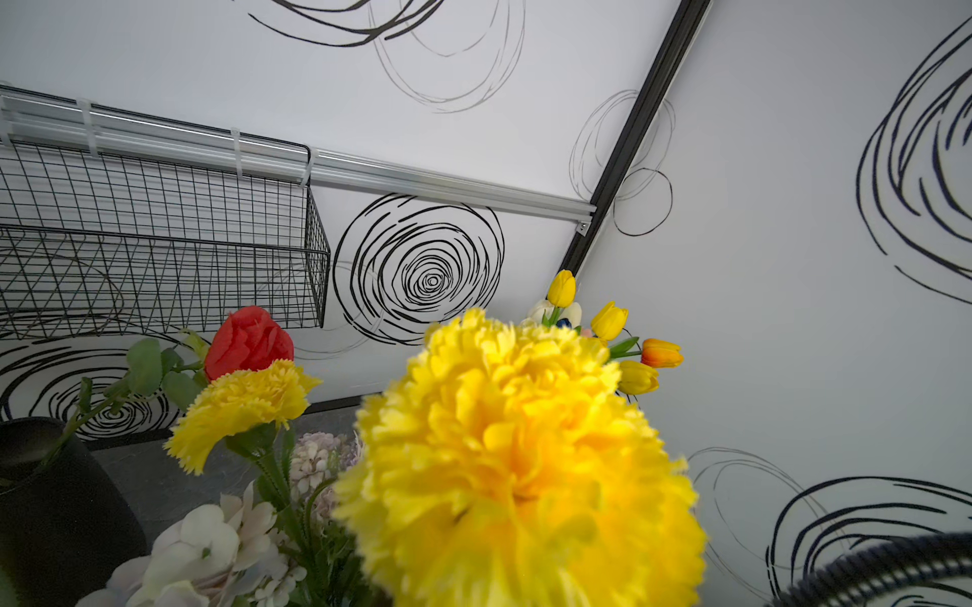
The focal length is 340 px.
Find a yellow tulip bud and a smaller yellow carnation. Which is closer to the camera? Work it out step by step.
Yellow tulip bud: pixel (562, 292), depth ≈ 43.2 cm
Smaller yellow carnation: pixel (247, 399), depth ≈ 17.7 cm
Compare the depths: 17.7 < 43.2
Closer: smaller yellow carnation
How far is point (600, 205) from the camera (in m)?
0.686
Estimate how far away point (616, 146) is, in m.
0.648
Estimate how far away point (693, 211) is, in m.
0.560
